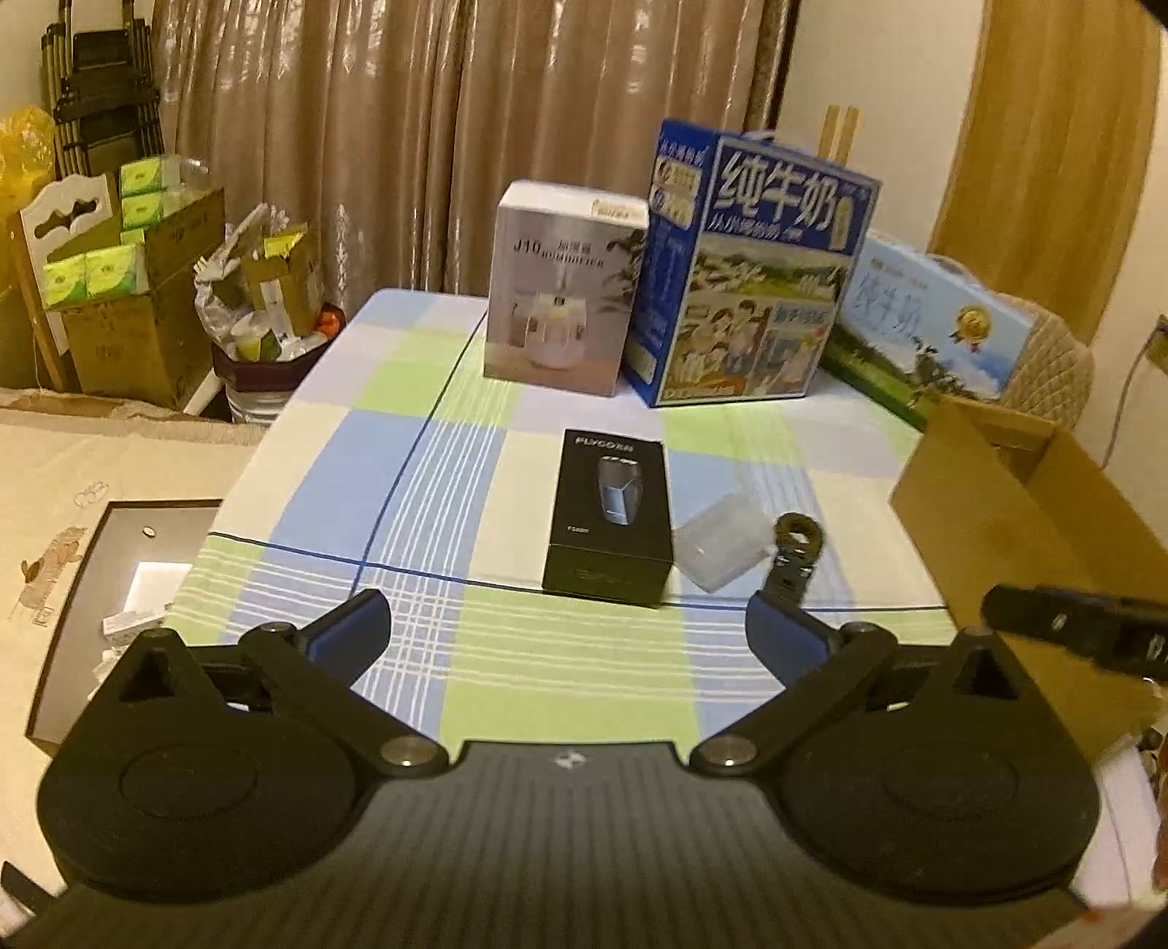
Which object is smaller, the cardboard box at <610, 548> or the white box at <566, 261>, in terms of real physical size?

the cardboard box

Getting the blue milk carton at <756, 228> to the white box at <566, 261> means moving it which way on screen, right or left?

left

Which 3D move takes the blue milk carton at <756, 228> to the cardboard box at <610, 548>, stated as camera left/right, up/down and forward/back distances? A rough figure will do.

left 144 millimeters, down 265 millimeters, back 114 millimeters

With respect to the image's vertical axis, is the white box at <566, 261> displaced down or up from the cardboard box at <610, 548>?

up

